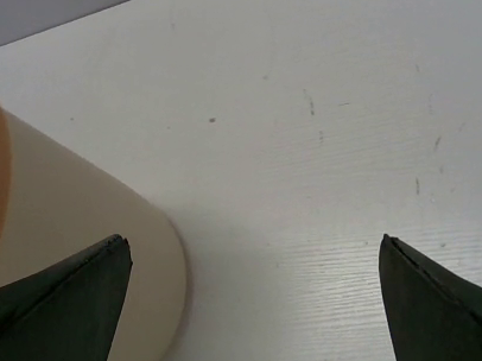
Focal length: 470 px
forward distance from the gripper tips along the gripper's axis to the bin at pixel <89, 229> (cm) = 9.8
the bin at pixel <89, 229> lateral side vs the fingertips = left
